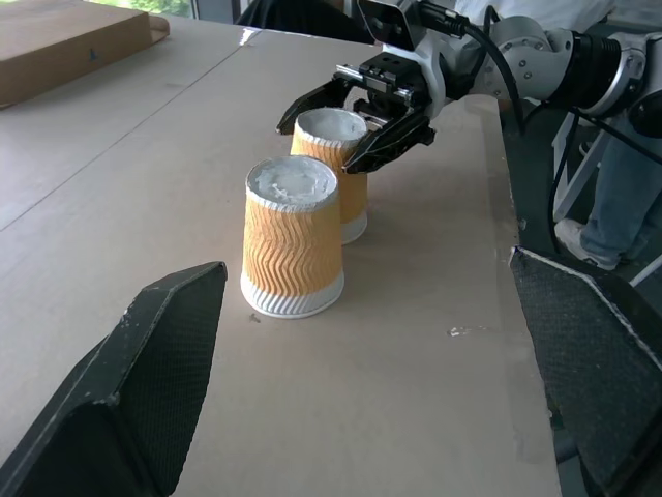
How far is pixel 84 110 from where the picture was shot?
0.46 meters

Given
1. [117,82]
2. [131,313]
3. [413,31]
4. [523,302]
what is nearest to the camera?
[131,313]

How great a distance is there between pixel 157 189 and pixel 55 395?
32.7cm

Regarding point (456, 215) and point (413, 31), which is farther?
point (456, 215)

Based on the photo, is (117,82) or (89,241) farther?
(117,82)

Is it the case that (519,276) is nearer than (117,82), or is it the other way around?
(519,276)

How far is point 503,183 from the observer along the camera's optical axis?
39.2cm

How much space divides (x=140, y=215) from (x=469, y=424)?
28.2 cm

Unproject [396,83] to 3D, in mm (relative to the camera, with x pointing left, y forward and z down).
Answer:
(-46, 286, -118)

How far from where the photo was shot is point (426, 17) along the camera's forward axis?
0.28 m

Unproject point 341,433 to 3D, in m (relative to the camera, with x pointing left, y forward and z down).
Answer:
(-0.006, 0.211, 0.095)

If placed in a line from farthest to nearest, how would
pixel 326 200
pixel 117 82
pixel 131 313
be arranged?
pixel 117 82
pixel 326 200
pixel 131 313

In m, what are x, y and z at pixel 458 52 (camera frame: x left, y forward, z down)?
(-0.098, 0.311, -0.153)

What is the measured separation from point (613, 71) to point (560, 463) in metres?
0.30

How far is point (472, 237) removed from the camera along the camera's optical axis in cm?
33.4

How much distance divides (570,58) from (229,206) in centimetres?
30.3

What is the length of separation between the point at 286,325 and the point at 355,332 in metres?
0.04

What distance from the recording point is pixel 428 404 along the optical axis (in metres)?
0.23

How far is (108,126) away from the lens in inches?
17.01

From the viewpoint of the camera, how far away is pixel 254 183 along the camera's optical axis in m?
0.23

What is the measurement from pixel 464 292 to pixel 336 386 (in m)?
0.12

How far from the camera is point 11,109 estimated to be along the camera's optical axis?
0.45m

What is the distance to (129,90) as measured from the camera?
49.8 centimetres
